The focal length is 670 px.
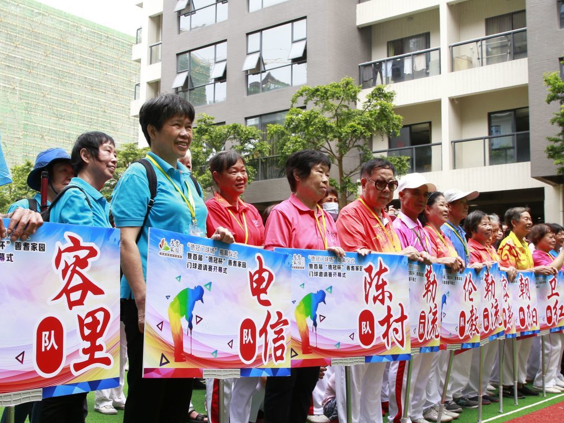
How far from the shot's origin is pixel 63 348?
2422 mm

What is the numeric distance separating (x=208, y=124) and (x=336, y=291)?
679 inches

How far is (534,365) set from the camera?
8.13 metres

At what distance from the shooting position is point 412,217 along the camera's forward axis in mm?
5488

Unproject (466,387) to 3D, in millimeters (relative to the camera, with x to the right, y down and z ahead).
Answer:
(1914, 1838, 7035)

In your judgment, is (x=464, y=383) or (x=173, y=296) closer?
(x=173, y=296)

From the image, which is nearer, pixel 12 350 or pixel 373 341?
pixel 12 350

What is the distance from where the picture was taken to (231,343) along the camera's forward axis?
310 cm

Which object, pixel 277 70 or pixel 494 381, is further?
pixel 277 70

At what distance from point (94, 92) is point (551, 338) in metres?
69.8

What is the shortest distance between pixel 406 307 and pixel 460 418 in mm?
2153

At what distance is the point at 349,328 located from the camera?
385cm

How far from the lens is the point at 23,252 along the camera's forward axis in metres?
2.29

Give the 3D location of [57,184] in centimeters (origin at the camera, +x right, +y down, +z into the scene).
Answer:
(-142, -17, 418)

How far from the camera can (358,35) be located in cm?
2227

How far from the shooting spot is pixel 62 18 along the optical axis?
71.3 metres

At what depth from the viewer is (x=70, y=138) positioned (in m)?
66.5

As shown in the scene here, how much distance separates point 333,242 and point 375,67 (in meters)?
17.7

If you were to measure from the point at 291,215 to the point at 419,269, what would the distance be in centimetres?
102

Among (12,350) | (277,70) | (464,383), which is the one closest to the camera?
(12,350)

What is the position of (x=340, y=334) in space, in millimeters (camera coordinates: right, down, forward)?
(327, 699, 3795)

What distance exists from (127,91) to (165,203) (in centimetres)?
7625

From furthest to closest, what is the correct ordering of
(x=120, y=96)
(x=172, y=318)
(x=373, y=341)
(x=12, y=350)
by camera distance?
(x=120, y=96), (x=373, y=341), (x=172, y=318), (x=12, y=350)
